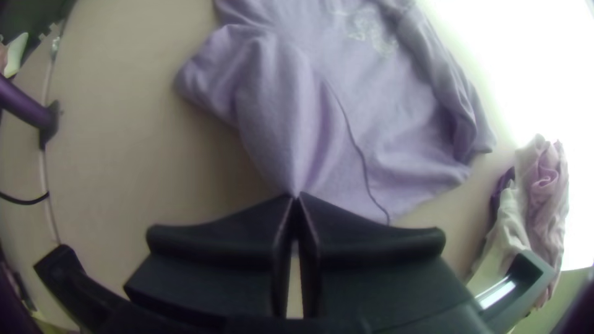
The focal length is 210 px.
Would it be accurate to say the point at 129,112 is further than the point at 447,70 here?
No

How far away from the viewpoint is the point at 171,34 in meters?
0.177

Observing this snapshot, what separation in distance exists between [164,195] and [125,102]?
0.098m

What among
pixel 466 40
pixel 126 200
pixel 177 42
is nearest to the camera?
pixel 126 200

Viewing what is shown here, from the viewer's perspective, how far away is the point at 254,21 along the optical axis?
0.185 meters

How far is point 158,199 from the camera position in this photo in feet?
0.452

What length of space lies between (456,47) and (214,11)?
392 mm

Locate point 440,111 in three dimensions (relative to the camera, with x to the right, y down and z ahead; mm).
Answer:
(153, -33, 190)

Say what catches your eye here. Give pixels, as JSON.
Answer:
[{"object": "shirt", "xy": [396, 130]}]

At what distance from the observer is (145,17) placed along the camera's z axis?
17.7 centimetres

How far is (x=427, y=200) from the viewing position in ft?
0.585

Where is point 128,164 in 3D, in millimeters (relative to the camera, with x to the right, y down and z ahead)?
(-144, 20, 138)

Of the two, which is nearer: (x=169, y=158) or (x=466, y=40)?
(x=169, y=158)

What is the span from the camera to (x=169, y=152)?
14.9 cm

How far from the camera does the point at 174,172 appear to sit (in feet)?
0.479

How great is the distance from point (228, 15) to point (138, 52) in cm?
10.8

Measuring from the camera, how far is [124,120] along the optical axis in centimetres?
14.6

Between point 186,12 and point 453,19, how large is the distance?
51.0cm
